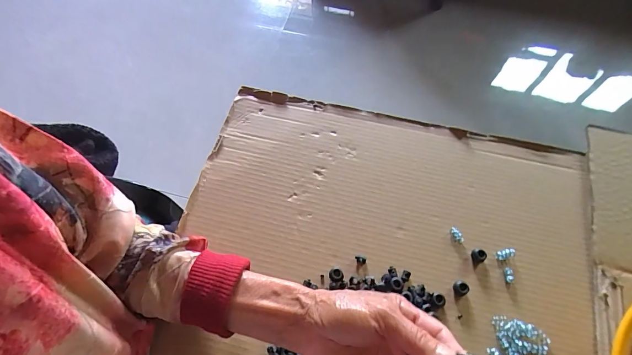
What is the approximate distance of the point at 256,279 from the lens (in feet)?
0.93

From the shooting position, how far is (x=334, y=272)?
0.35 meters

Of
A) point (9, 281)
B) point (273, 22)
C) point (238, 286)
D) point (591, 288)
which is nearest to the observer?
point (9, 281)

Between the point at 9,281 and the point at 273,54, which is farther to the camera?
the point at 273,54

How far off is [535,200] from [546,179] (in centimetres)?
3.6

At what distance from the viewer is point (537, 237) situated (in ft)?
1.22

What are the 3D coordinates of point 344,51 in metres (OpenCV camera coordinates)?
(0.111, -0.491, 1.273)

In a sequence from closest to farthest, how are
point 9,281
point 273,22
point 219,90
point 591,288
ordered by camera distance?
point 9,281
point 591,288
point 273,22
point 219,90

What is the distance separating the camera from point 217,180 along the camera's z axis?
0.40 metres

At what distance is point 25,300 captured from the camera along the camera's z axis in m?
0.19

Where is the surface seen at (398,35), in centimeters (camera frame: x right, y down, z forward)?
(33.4, -57.7, 132.2)

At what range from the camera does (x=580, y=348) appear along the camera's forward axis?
1.060ft

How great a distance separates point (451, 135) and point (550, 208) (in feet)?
0.47

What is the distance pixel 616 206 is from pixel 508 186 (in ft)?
0.39

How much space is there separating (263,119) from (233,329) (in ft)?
0.89

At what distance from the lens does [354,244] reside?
37.3 cm

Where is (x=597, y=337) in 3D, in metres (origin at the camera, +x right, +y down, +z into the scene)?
(0.282, 0.160, 0.327)

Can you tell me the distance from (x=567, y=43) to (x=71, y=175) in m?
2.33

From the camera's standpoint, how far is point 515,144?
430 millimetres

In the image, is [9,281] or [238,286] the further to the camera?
[238,286]

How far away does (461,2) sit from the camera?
127.9 centimetres

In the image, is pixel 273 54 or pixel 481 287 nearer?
pixel 481 287

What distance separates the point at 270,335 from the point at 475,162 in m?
0.32
